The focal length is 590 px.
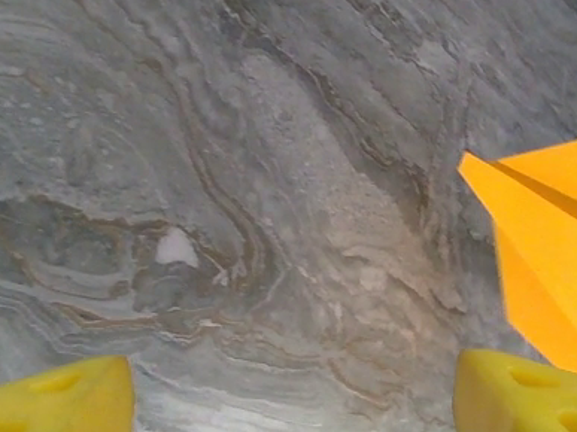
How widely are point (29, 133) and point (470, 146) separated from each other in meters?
0.340

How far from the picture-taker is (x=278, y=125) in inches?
13.00

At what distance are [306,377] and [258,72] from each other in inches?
6.60

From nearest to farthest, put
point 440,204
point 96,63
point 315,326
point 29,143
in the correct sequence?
point 29,143 < point 96,63 < point 315,326 < point 440,204

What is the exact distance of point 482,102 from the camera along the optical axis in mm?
494

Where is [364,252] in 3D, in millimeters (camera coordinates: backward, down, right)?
(-355, 21, 45)

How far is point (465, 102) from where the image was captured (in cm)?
47.7

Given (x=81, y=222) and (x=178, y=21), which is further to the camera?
(x=178, y=21)

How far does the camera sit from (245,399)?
0.279 meters

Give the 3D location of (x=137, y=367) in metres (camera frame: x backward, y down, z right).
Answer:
(-0.247, 0.062, -0.062)

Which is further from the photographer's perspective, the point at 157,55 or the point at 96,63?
the point at 157,55

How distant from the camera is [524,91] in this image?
1.827 feet

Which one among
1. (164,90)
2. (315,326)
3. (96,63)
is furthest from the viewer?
(315,326)

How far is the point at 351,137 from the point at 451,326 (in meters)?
0.142

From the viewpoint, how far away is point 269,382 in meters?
0.289

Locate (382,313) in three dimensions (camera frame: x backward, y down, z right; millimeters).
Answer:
(-353, 57, 55)

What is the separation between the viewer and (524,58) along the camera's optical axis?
575 mm

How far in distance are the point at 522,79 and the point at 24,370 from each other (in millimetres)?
508

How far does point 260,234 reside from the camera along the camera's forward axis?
0.305 metres

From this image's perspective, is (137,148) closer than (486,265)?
Yes

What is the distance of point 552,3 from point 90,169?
2.019 ft

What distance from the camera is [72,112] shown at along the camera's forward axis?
251mm

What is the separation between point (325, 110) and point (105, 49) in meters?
0.144
